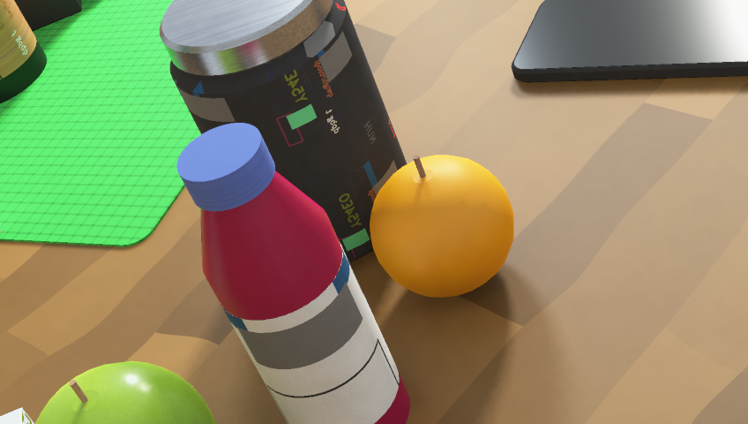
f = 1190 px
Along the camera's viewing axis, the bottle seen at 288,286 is 40.2 cm out.
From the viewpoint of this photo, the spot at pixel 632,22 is 60.7 cm away.
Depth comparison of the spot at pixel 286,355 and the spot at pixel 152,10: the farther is the spot at pixel 152,10.
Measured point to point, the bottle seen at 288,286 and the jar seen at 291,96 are 11.1 cm apart.
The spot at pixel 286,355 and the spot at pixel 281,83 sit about 11.9 cm from each other.
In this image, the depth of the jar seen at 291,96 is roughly 48.6 cm.
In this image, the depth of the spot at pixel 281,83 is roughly 48.1 cm.
